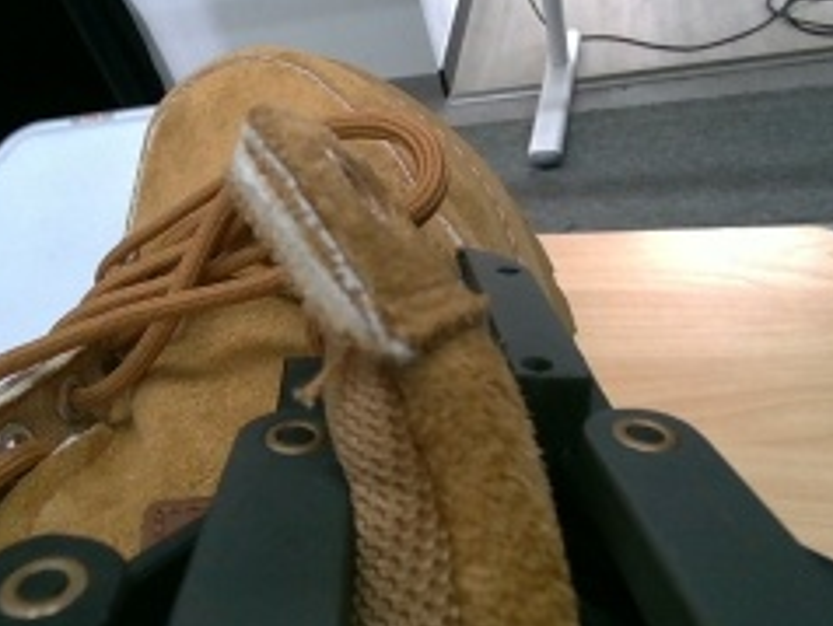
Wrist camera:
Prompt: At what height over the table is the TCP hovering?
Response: Around 11.7 in

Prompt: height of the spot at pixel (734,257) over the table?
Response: Around 0.0 in

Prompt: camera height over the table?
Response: Around 14.8 in

